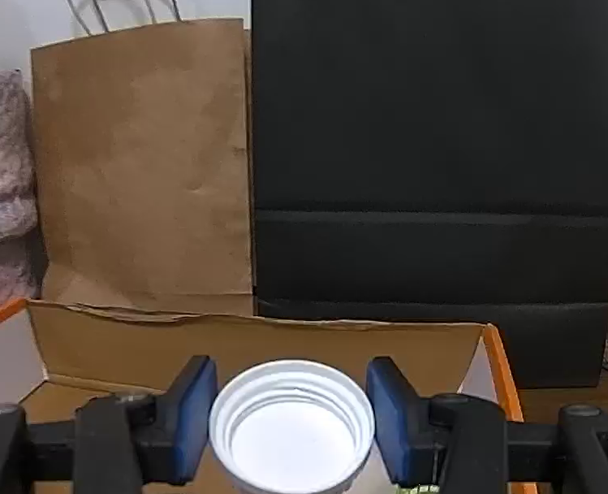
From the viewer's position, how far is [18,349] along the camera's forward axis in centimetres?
40.2

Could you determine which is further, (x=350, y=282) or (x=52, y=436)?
(x=350, y=282)

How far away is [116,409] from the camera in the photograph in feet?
0.31

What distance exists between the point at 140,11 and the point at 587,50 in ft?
1.24

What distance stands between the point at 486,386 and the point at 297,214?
0.17 meters

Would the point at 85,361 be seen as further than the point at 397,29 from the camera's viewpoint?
Yes

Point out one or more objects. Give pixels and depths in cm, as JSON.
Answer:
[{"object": "white screw lid", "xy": [291, 438], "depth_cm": 12.5}]

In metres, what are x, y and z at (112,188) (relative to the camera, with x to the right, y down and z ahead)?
(-0.159, -0.048, 0.481)

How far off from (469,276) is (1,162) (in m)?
0.39

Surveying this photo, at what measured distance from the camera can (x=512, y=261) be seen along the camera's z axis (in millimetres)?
396

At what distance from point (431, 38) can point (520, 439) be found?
33.0 centimetres

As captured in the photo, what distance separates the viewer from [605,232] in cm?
37.8

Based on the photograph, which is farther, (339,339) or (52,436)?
(339,339)

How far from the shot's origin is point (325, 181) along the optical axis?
40.6 cm

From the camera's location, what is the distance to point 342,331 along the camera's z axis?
37.5cm

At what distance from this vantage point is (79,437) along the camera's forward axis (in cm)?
8.2

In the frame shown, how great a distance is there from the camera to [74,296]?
512 mm

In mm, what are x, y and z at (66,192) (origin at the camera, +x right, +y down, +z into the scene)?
(-209, -47, 501)
